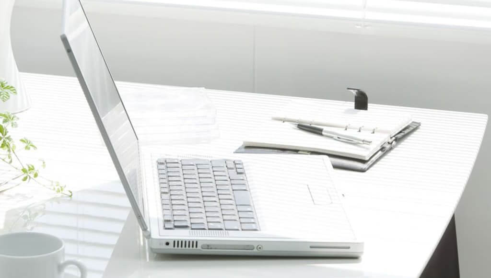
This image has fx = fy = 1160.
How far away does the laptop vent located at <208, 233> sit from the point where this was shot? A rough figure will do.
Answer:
1.1 m
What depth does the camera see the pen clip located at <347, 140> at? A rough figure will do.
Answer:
1.4 m
